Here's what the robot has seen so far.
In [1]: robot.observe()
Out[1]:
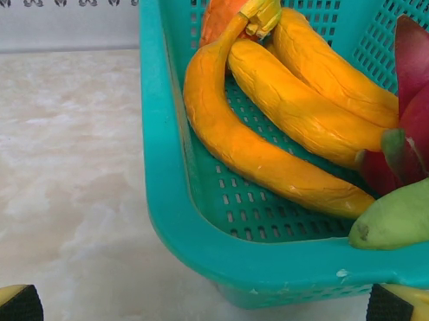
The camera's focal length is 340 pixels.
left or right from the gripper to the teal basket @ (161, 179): left
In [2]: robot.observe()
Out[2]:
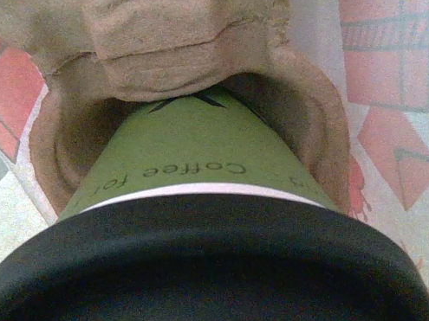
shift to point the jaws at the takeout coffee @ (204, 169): 0.1 cm left, 4.5 cm up
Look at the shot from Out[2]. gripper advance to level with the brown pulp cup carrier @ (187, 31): 3.6 cm
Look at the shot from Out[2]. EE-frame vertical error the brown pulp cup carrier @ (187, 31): 6.7 cm up
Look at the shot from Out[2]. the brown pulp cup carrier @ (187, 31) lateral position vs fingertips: 0.5 cm left
